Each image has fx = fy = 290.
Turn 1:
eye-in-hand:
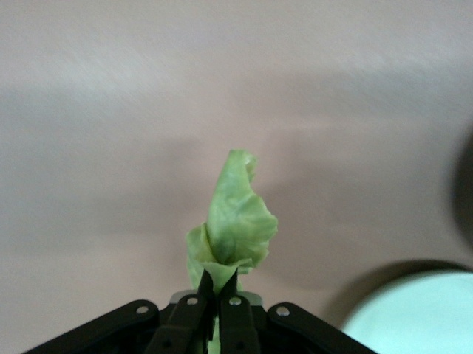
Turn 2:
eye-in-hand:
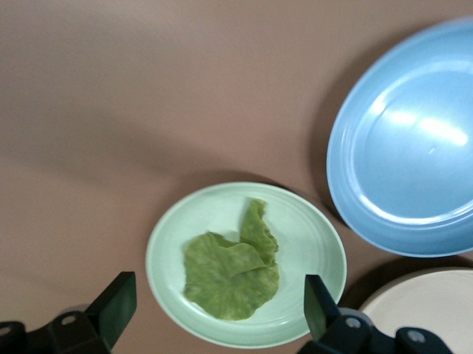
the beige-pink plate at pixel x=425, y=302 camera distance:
0.311 meters
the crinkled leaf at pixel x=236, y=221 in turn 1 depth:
0.141 meters
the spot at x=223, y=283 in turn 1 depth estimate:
0.137 meters
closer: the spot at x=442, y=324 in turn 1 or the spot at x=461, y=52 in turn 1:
The spot at x=461, y=52 in turn 1
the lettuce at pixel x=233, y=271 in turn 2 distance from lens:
0.289 meters
